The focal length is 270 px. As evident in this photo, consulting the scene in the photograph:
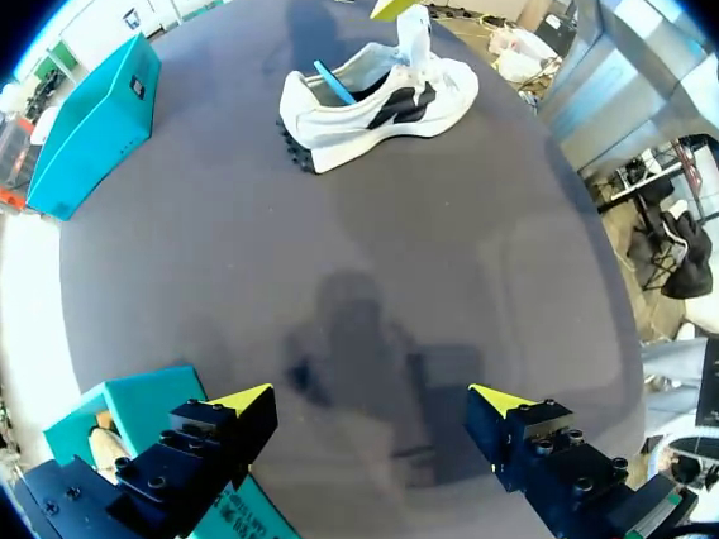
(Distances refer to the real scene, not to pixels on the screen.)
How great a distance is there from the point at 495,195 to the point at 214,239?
35.8 centimetres

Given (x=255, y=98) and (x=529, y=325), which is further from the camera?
(x=255, y=98)

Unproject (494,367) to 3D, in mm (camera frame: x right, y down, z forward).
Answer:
(155, 112, 267)

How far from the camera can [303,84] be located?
20.4 centimetres

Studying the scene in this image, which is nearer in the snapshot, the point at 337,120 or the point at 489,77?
the point at 337,120

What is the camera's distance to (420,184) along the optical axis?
30.8cm

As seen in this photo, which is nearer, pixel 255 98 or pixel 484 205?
pixel 484 205

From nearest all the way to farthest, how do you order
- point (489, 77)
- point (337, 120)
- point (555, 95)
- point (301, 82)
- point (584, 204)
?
point (301, 82), point (337, 120), point (584, 204), point (489, 77), point (555, 95)

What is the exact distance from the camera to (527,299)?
0.28m

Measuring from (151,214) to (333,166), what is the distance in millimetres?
277

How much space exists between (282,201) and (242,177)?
0.238ft

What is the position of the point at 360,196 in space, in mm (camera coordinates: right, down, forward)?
(0, -85, 304)

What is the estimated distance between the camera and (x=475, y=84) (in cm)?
27.9

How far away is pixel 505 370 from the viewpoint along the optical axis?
0.872ft

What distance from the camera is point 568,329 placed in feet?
0.90

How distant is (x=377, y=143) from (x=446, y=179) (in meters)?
0.10

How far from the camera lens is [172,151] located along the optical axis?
1.056ft

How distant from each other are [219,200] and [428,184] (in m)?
0.26

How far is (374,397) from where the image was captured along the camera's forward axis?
0.26 metres

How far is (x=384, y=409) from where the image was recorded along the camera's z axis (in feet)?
0.85

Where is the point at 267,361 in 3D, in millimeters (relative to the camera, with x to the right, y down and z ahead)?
(-100, 98, 266)

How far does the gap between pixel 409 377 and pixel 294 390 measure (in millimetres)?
125

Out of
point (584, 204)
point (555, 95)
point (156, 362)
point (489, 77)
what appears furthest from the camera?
point (555, 95)
